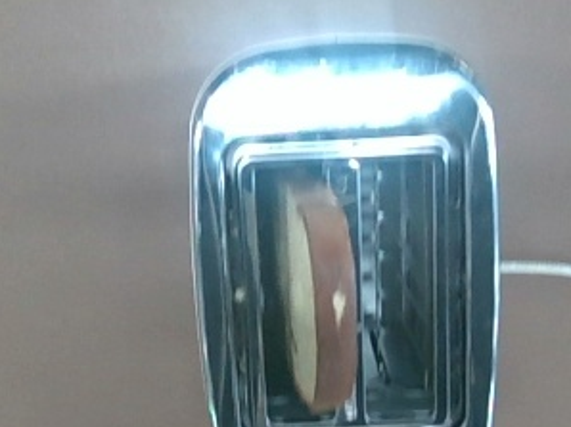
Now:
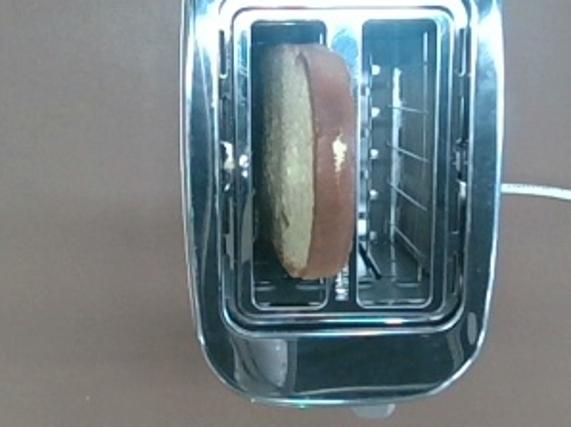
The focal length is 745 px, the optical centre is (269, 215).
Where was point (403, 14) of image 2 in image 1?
[398, 152]
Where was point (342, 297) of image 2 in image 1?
[350, 417]
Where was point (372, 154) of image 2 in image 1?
[380, 256]
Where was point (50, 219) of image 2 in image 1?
[77, 310]
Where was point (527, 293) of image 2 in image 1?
[540, 366]
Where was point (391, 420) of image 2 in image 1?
out of view
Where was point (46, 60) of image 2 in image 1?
[67, 161]
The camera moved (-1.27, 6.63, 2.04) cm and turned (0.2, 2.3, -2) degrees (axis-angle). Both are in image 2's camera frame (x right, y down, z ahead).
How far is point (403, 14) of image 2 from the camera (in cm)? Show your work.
Same point in image 1: (398, 152)
Lens distortion: small
Without the rotation = (398, 152) rotated by (-0.2, -2.3, 2) degrees = (369, 159)
Disparity in y = 159 - 14 = 145 px
Pixels from centre = 159 - 215 = -56 px
Depth = (focal length * move down - pixels from centre * move ahead) / disparity = (745 * 6.63 - (-56) * 2.04) / 145 = (4939.35 - (-114.24)) / 145 = 5053.59 / 145 = 34.9 cm
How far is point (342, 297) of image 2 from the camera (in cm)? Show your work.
Same point in image 1: (350, 417)
Lens distortion: small
Without the rotation = (350, 417) rotated by (-0.2, -2.3, 2) degrees = (313, 421)
Disparity in y = 421 - 297 = 124 px
Pixels from centre = 421 - 215 = 206 px
Depth = (focal length * move down - pixels from centre * move ahead) / disparity = (745 * 6.63 - 206 * 2.04) / 124 = (4939.35 - 420.24) / 124 = 4519.11 / 124 = 36.4 cm
